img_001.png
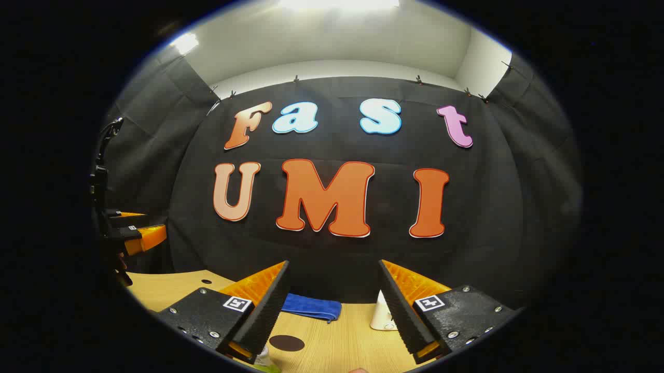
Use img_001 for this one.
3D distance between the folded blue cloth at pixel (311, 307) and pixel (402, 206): 517mm
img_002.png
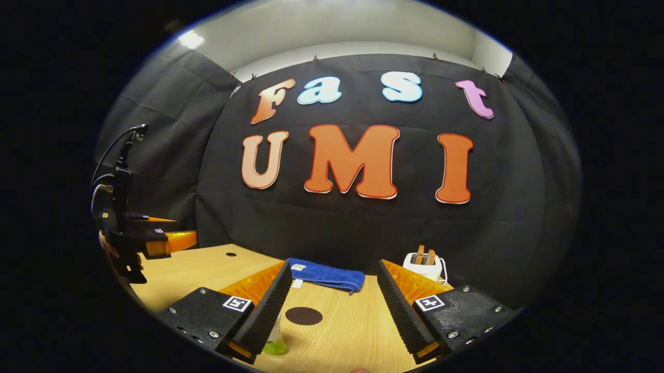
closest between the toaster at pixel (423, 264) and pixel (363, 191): the toaster at pixel (423, 264)
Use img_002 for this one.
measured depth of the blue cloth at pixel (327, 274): 519mm
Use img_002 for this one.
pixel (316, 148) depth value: 586mm
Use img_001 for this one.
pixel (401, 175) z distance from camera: 533mm
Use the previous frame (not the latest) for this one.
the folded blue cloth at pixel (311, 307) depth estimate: 452mm
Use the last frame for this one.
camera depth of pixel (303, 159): 605mm
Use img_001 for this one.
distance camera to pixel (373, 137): 576mm
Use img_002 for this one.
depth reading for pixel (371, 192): 528mm
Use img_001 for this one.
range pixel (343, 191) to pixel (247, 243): 432mm
